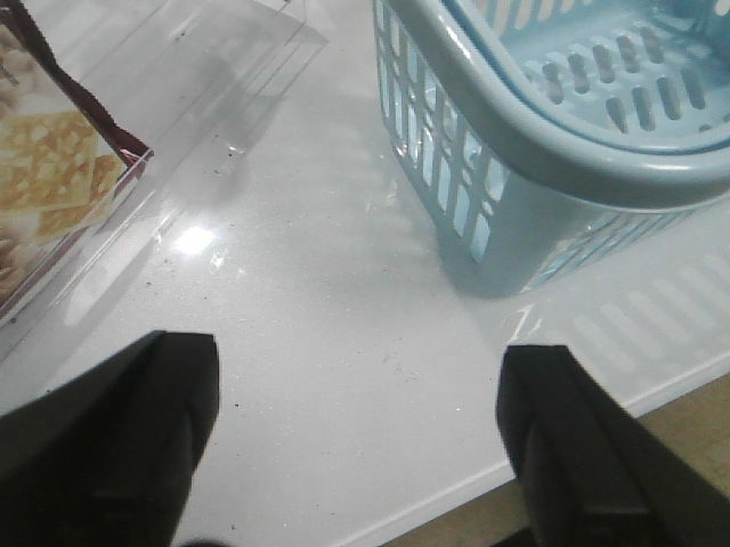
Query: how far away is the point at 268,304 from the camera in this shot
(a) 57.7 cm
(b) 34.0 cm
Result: (b)
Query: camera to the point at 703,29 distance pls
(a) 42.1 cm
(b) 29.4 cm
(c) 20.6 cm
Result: (a)
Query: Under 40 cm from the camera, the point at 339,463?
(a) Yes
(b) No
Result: (a)
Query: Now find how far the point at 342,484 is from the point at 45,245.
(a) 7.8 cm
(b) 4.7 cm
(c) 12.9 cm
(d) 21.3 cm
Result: (d)
